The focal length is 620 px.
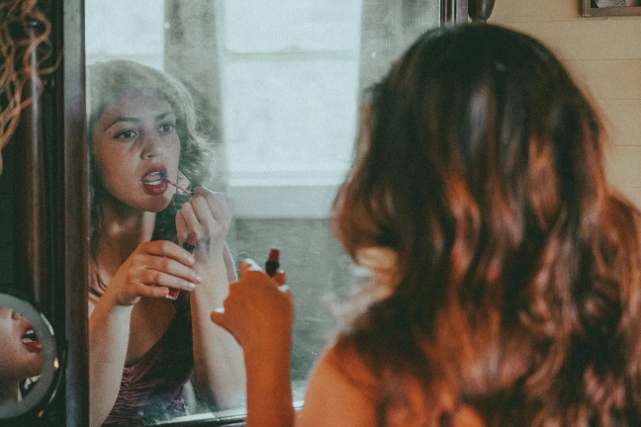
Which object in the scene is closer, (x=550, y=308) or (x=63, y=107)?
(x=550, y=308)

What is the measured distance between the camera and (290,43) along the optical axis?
3.01ft

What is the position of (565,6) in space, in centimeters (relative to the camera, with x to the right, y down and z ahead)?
(53, -45, 134)

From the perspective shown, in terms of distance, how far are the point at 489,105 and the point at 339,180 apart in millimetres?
372

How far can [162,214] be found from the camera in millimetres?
879

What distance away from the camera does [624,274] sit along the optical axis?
0.66m

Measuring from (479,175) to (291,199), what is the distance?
0.39 metres

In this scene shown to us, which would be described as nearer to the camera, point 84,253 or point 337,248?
point 84,253

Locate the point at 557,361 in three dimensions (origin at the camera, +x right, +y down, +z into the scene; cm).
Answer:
(24, 15, 62)

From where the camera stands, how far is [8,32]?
2.40 ft

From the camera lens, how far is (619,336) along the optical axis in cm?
65

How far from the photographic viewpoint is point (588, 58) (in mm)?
1337

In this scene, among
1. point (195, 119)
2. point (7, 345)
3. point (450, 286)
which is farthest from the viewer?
point (195, 119)

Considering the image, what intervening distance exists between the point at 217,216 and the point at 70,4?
34 cm

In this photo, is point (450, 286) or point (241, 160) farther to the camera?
point (241, 160)

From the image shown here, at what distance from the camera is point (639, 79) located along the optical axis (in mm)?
1334

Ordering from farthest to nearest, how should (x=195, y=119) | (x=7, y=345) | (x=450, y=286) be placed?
1. (x=195, y=119)
2. (x=7, y=345)
3. (x=450, y=286)

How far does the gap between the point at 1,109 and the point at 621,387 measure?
0.77 metres

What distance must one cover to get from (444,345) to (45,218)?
496 millimetres

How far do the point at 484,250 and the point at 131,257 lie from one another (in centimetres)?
49

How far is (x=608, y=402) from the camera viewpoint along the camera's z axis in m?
0.65

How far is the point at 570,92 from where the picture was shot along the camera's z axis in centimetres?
64

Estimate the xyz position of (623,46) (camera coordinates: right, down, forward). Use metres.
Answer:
(0.65, -0.36, 1.33)
